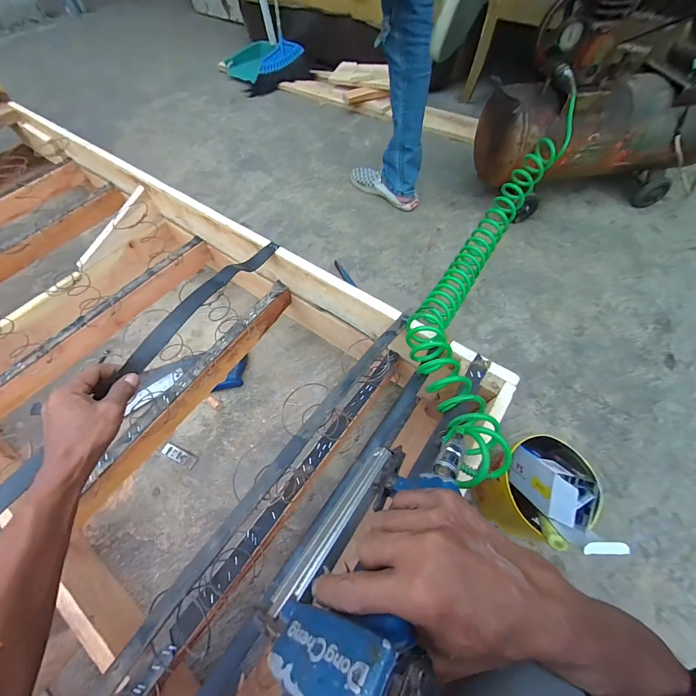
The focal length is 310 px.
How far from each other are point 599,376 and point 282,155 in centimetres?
126.2

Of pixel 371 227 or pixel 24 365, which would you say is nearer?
pixel 24 365

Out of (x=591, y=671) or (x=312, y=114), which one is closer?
(x=591, y=671)

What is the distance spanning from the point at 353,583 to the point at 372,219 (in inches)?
39.59

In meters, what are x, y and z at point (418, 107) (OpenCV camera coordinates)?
(0.186, -0.632, 0.826)

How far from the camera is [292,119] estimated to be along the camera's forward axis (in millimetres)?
1325

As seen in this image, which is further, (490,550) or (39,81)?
(39,81)

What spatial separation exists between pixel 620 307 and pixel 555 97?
553 mm

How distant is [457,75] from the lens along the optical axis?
1278mm

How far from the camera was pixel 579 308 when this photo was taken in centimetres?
85.4

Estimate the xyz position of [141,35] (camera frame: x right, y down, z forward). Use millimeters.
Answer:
(-1195, -1811, 1818)

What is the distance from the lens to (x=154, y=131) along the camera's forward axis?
1329mm

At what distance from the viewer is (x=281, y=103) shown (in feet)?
4.532

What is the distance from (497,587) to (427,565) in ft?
0.158

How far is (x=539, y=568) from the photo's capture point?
213mm

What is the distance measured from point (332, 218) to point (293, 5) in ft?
3.838

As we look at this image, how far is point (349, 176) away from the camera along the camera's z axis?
1113 mm

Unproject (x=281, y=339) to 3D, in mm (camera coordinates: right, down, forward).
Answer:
(-171, -21, 810)

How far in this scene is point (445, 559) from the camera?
0.187m

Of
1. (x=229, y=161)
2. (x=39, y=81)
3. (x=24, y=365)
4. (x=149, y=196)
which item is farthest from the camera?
(x=39, y=81)

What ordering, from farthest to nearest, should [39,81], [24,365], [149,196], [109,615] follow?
[39,81]
[149,196]
[24,365]
[109,615]

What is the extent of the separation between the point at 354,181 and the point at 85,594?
3.935ft

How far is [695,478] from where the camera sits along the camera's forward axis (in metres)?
0.676
